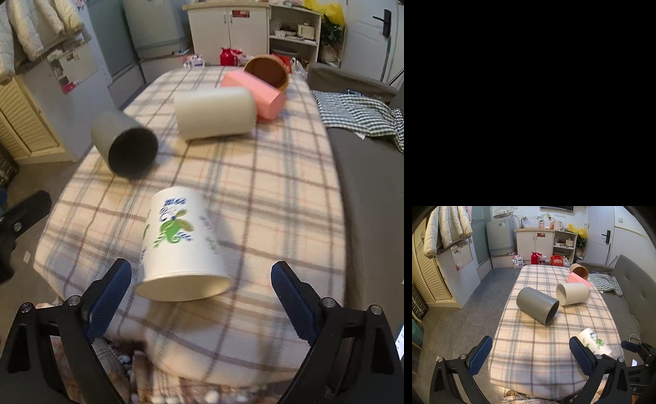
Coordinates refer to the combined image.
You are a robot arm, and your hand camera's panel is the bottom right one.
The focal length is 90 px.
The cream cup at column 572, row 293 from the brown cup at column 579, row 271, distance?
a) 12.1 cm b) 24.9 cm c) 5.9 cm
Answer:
b
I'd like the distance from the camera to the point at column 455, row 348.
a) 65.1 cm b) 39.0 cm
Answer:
a
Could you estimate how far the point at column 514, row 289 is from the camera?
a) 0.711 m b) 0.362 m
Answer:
b
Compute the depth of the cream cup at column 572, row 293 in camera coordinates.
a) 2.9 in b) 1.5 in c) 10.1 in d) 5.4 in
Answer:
c
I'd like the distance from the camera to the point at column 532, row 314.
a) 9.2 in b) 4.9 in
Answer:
a
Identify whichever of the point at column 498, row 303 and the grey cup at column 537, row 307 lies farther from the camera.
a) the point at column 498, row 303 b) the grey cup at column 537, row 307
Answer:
a
